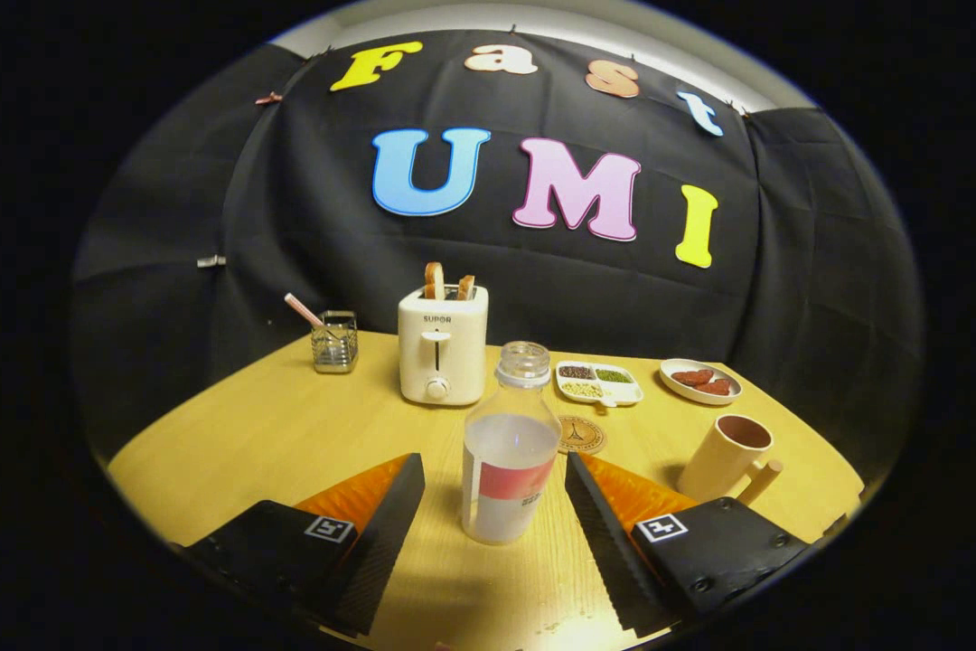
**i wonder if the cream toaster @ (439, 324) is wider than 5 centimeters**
Yes

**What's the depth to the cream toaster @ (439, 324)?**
It's roughly 36.1 centimeters from the lens.

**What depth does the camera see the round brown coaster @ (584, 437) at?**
Close to 35.5 centimeters.

